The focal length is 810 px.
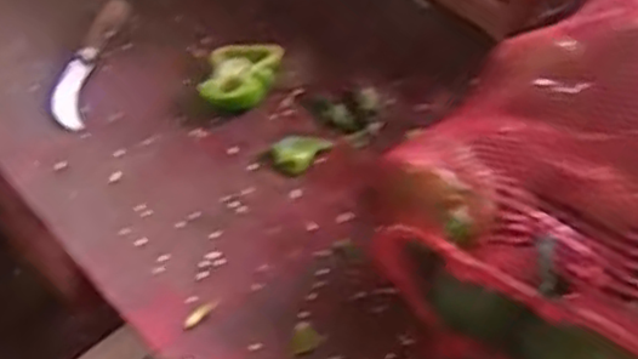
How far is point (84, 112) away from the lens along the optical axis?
760 millimetres

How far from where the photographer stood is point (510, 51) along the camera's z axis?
24.37 inches

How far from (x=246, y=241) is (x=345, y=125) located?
0.612ft

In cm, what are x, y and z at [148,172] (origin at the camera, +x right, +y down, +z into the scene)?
(-15.3, -0.6, 71.4)

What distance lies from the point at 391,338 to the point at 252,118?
26.8 cm

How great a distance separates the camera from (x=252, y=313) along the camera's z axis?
0.61 m

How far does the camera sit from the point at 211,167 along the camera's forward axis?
0.72 metres

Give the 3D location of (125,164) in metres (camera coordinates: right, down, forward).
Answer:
(-0.175, -0.014, 0.719)

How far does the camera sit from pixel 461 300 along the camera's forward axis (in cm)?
57.5

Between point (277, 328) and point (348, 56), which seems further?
point (348, 56)

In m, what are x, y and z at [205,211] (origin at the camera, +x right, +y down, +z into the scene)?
(-0.097, 0.027, 0.681)

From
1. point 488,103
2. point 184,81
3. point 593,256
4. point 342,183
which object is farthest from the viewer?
point 184,81

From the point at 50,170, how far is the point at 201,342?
0.746 ft

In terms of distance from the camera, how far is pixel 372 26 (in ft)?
3.02

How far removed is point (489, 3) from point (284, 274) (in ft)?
1.44

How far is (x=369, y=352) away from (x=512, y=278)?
0.14 metres

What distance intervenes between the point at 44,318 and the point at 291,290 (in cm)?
49.2

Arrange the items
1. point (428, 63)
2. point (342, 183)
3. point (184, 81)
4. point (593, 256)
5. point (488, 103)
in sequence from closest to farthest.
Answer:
point (593, 256), point (488, 103), point (342, 183), point (184, 81), point (428, 63)

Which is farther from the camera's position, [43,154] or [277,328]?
[43,154]

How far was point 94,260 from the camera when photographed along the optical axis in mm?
622

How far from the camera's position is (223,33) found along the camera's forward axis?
924mm

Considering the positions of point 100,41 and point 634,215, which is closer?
point 634,215

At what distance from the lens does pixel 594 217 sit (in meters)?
0.52
